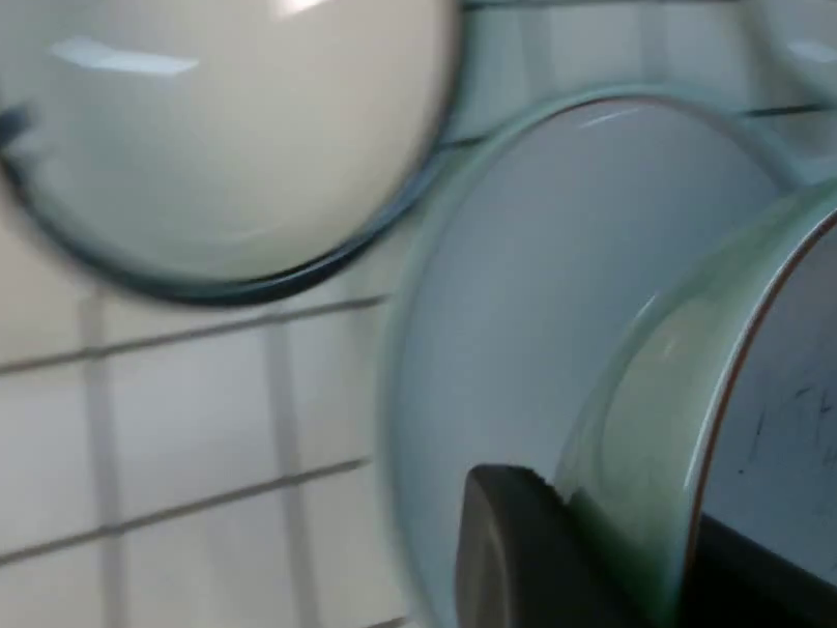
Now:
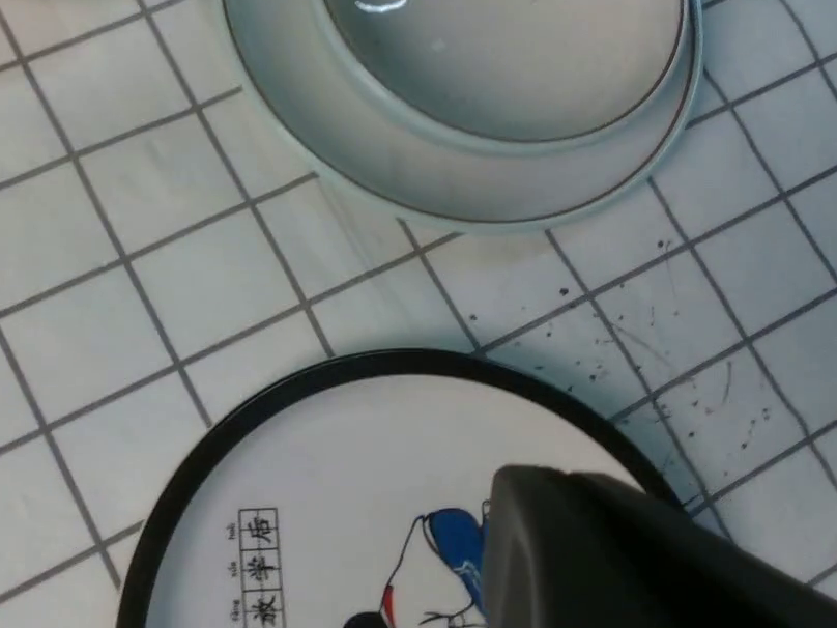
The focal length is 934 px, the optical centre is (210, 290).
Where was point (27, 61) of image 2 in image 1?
[104, 354]
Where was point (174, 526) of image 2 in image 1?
out of view
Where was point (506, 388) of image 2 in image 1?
out of view
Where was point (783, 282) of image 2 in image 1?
out of view
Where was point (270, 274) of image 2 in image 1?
out of view
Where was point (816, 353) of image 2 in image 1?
out of view
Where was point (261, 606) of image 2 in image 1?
out of view
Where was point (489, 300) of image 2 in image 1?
out of view
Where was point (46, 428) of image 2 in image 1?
out of view
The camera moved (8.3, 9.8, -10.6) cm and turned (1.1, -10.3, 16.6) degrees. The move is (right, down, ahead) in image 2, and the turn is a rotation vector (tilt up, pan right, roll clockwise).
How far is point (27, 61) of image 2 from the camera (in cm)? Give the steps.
Same point in image 1: (104, 354)
Lens distortion: small
Corrected for the turn = (104, 354) rotated by (-1.1, 10.3, -16.6) degrees = (295, 375)
Parallax in y = 375 - 61 = 314 px
Pixels from centre = 375 - 290 = 85 px
Depth = (focal length · move down - pixels from centre · move ahead) / parallax = (934 · 9.8 - 85 · (-10.6)) / 314 = (9153.2 - (-901)) / 314 = 10054.2 / 314 = 32.0 cm
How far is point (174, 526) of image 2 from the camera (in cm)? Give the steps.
Same point in image 1: out of view, so can't triangulate
Depth by eye ≈ 27.6 cm
